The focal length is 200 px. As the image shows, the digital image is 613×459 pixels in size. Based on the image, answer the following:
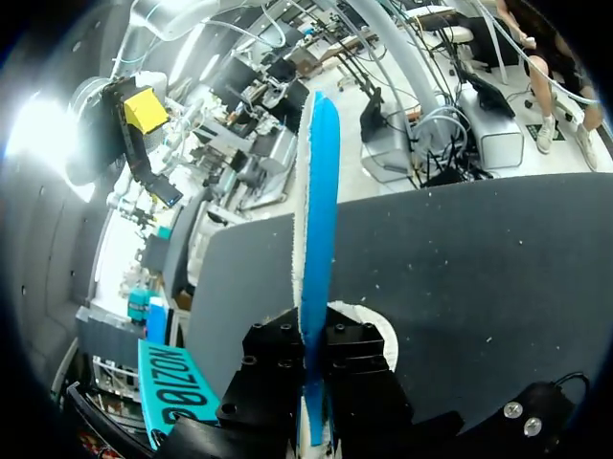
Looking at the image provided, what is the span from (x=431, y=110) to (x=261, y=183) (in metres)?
1.83

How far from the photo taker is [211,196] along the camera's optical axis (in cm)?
110.6

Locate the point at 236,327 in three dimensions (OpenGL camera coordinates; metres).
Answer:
(-0.135, -0.154, -0.301)

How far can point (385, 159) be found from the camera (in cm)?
83.6

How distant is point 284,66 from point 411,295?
475.0 centimetres

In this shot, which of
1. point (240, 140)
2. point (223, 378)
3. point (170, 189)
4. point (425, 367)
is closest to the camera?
point (425, 367)

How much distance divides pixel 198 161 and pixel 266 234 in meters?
3.98

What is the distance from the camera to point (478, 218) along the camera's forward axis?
0.13 metres

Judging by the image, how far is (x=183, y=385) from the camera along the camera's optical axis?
0.835ft

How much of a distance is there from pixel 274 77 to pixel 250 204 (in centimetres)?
322.7

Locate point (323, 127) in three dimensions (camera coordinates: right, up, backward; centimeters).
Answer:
(0.3, 4.1, -6.7)

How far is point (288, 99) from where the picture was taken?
163.0 centimetres

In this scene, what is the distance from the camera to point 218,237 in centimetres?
51.2

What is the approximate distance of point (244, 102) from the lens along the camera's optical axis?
5.663ft

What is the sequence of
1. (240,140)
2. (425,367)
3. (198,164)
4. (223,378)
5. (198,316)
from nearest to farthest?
(425,367) < (223,378) < (198,316) < (240,140) < (198,164)

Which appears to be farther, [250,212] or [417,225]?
[250,212]

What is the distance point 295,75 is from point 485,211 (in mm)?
4975

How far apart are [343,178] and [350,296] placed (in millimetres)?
1314

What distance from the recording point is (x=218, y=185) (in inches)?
113.08

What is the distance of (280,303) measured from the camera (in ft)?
0.82

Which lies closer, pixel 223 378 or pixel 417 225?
pixel 417 225

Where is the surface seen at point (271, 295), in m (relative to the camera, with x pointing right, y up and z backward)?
(-0.061, -0.080, -0.268)
